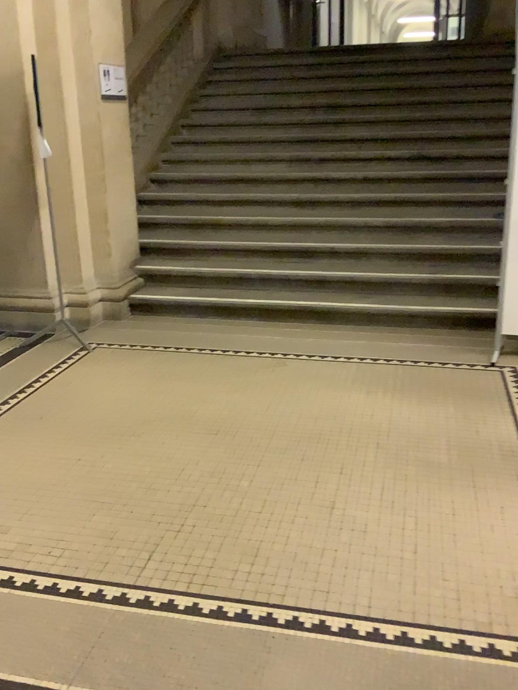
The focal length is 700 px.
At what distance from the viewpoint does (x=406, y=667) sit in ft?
6.34

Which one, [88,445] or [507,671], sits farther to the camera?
[88,445]

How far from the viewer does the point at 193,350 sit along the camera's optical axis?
14.8ft

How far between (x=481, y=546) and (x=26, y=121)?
383 cm

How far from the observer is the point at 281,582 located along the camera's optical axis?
2.29 m

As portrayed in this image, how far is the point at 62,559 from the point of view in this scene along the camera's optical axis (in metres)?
2.42

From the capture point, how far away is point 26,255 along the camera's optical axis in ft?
16.0

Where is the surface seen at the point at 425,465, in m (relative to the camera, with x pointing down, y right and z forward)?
(0.51, 0.71, 3.01)

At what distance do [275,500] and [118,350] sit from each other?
2.09 m

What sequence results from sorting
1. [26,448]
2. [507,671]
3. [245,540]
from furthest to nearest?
[26,448] > [245,540] > [507,671]

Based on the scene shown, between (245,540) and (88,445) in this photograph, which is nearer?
(245,540)

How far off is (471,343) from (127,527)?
2.69 metres

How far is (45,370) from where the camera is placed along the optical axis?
4.19 meters

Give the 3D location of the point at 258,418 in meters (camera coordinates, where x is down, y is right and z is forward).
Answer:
(0.37, 0.00, 3.50)

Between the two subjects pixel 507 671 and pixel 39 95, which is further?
pixel 39 95

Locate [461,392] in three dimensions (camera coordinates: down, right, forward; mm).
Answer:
(255, 1080, 3744)

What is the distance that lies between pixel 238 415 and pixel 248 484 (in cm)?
69

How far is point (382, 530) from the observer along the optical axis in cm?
255

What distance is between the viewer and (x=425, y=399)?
3674 millimetres

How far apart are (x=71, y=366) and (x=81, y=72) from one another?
7.00 ft

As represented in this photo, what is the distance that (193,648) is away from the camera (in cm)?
203

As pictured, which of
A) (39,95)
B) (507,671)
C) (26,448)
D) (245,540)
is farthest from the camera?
(39,95)

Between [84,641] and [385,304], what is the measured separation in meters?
3.42
